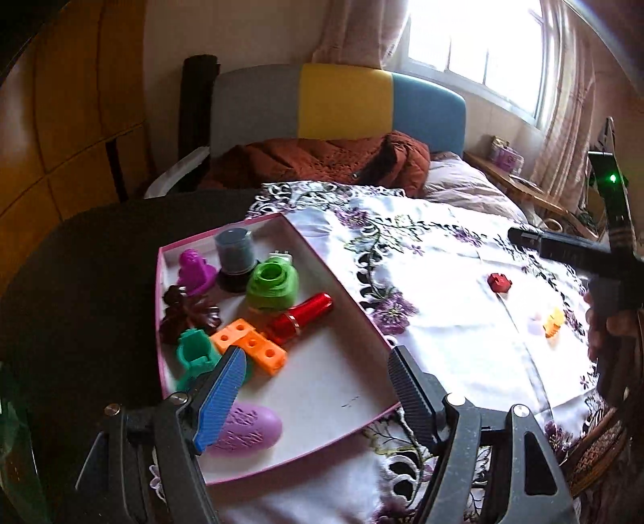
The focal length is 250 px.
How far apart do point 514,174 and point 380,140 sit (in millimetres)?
1023

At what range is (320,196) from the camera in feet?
1.530

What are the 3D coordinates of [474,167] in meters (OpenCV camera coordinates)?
(0.853, -0.616, 1.031)

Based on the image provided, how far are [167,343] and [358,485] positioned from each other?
20.7 centimetres

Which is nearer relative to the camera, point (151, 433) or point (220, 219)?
point (151, 433)

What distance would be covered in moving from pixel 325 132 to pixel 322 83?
0.224 meters

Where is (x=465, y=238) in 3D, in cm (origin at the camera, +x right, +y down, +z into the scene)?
(29.3, -8.6, 41.9)

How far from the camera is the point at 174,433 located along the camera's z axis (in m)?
0.051

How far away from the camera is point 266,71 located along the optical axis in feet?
2.380

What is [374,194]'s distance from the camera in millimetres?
505

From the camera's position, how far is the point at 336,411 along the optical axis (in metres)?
0.187

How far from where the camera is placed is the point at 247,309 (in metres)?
0.262

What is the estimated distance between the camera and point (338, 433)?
0.565ft

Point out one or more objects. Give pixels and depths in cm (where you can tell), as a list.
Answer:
- white floral cloth [443,290]: 30.4 cm
- dark round table [101,250]
- pink-rimmed white box [354,306]: 23.7 cm
- green cup [274,284]: 23.8 cm
- brown garment [322,161]: 73.3 cm
- red cylinder [300,317]: 23.0 cm

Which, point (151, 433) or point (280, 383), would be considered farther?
point (280, 383)

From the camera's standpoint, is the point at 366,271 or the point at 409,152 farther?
the point at 409,152

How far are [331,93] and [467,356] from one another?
0.996 metres

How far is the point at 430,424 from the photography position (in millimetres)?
61
